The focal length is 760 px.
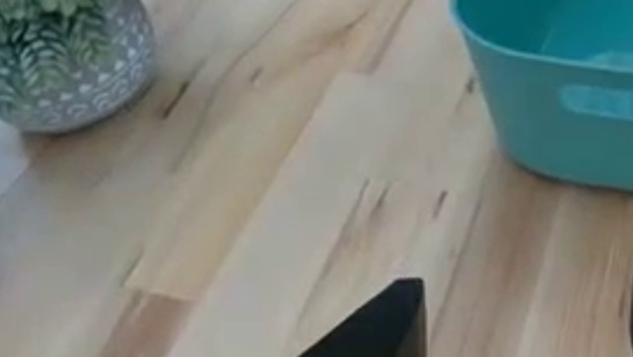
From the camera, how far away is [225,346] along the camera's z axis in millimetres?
307

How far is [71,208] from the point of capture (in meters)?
0.385

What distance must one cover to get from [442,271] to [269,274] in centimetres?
7.3

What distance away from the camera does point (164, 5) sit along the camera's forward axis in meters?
0.493

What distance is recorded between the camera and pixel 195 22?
474mm

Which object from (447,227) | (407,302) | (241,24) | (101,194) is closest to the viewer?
(407,302)

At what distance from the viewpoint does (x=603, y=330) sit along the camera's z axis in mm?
266

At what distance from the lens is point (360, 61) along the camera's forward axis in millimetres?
410

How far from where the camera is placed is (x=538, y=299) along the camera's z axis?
0.925ft

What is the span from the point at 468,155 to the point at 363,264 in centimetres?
7.3

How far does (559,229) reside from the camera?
0.301 m

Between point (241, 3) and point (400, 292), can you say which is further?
point (241, 3)

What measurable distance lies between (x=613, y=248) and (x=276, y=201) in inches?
5.95

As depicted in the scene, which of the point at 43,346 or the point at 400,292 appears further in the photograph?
the point at 43,346

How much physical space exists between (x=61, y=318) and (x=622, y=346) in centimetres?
22.8

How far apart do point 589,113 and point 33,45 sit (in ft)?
0.779

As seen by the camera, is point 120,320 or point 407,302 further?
point 120,320

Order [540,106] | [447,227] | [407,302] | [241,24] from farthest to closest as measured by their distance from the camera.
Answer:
[241,24]
[447,227]
[540,106]
[407,302]

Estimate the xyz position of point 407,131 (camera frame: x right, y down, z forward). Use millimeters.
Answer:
(45, -23, 364)

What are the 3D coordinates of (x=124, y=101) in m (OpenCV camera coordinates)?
(-0.096, -0.040, 0.414)

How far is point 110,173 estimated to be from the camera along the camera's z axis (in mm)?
396

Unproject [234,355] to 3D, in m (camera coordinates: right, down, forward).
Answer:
(-0.030, 0.069, 0.303)

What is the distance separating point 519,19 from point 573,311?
152mm
